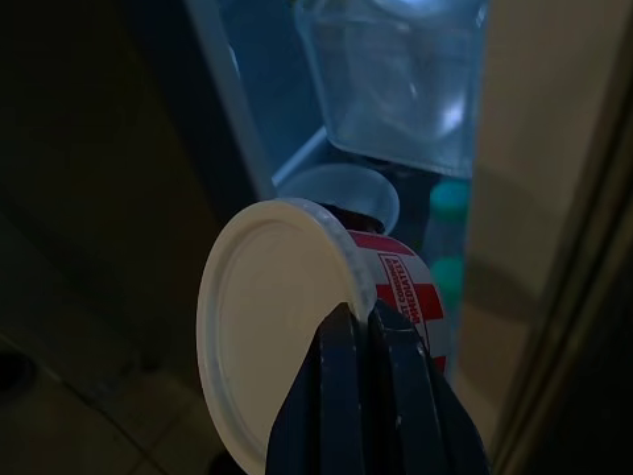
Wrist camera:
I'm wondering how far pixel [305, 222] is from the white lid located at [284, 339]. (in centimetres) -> About 4.1 centimetres.
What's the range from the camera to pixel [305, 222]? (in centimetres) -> Roughly 12.7 centimetres.
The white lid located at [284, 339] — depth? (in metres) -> 0.151 metres or so.
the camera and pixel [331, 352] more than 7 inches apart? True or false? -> false
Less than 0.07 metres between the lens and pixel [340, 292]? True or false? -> false
